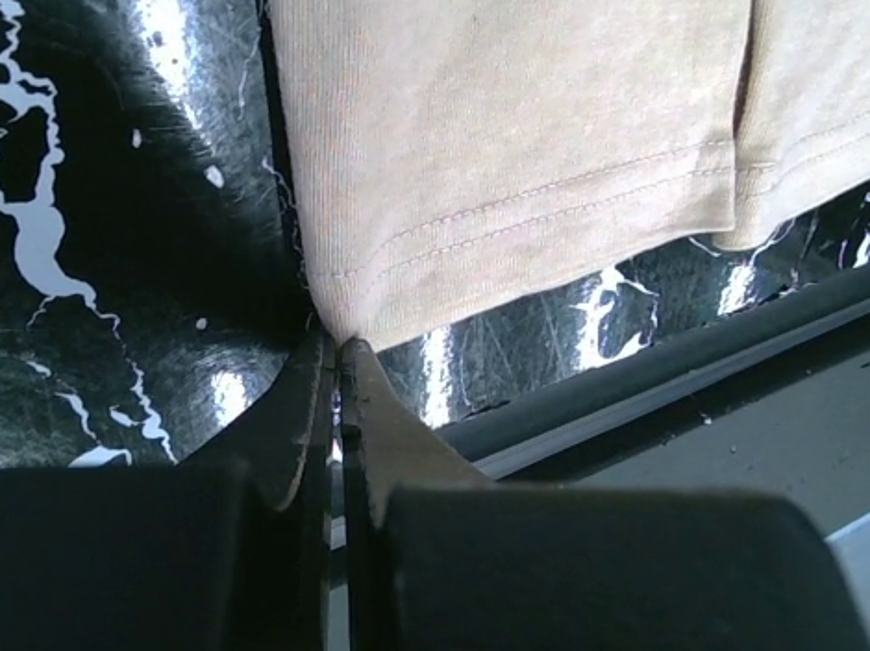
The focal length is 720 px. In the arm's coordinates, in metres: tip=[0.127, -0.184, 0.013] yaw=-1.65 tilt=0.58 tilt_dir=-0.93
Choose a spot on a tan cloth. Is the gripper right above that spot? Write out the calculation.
Tan cloth: pixel (841, 97)
Where the gripper would land: (339, 353)
Gap right in the picture ~ 0.136 m
Gap up in the picture ~ 0.042 m
Picture right, in the arm's axes = (cos(yaw), sin(yaw)) = (cos(-1.65), sin(-1.65)) = (-0.079, -0.997)
Picture up, in the arm's axes = (-sin(yaw), cos(yaw)) = (0.997, -0.079)
Move = gap right * picture right + gap up * picture up = 0.136 * (-0.079, -0.997) + 0.042 * (0.997, -0.079) = (0.031, -0.139) m
New position = tip + move = (0.127, -0.184) + (0.031, -0.139) = (0.158, -0.323) m
Distance to move = sqrt(0.031**2 + (-0.139)**2) = 0.142 m
Lined up (within 0.02 m)? 0.142 >= 0.02, so no
